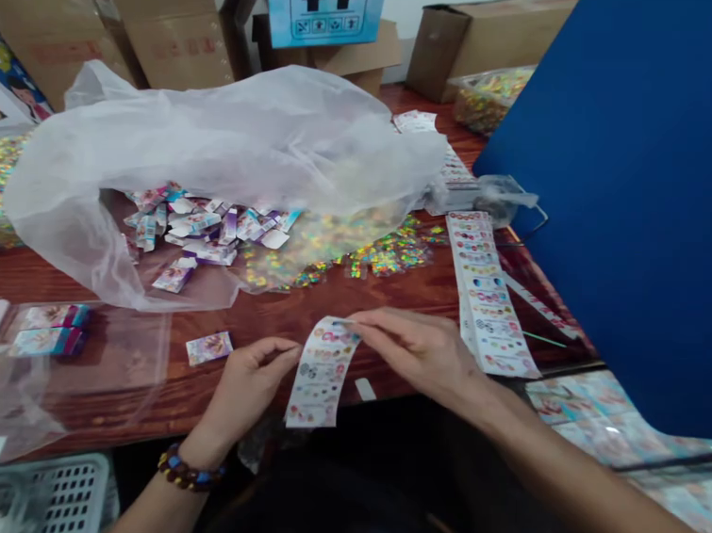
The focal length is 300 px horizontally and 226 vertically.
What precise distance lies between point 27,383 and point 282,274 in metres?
0.352

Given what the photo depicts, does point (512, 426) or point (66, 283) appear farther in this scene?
point (66, 283)

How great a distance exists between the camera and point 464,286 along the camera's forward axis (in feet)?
1.647

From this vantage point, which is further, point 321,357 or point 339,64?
point 339,64

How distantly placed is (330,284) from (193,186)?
0.922ft

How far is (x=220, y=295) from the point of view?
0.426m

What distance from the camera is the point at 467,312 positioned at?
1.578 feet

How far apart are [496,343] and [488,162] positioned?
45.1 cm

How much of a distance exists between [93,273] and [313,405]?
34.4 cm

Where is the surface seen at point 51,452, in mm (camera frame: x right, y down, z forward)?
(-343, 285, 291)

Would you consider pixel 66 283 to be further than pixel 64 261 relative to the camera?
Yes

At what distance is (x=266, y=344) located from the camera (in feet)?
1.010

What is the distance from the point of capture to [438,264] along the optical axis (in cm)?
54.0

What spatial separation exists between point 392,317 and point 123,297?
0.370 meters

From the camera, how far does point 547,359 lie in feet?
1.501

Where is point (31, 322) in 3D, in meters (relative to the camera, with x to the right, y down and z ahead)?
(-0.431, 0.105, 0.319)

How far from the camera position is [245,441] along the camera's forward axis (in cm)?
82.3

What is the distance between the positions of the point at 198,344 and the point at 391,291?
0.990ft

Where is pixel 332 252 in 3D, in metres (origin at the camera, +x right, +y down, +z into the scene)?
(-0.040, -0.031, 0.478)

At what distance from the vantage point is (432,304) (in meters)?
0.488

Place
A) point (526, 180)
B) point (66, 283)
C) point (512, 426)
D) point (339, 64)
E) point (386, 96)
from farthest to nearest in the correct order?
1. point (386, 96)
2. point (339, 64)
3. point (526, 180)
4. point (66, 283)
5. point (512, 426)

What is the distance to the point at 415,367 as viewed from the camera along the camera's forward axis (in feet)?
0.850

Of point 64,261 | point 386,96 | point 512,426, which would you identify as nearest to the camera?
point 512,426
